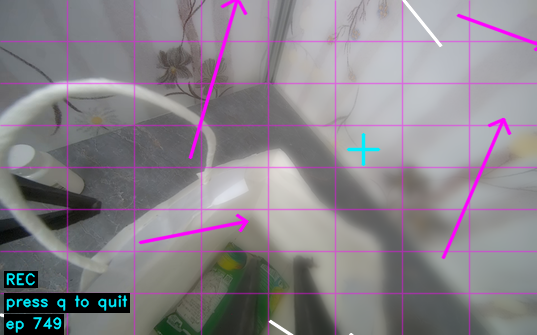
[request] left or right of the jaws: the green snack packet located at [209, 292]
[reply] left
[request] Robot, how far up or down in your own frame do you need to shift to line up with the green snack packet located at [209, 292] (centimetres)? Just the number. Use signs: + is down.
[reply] 20.6
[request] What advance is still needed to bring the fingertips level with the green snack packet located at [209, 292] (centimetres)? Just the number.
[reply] 11.0
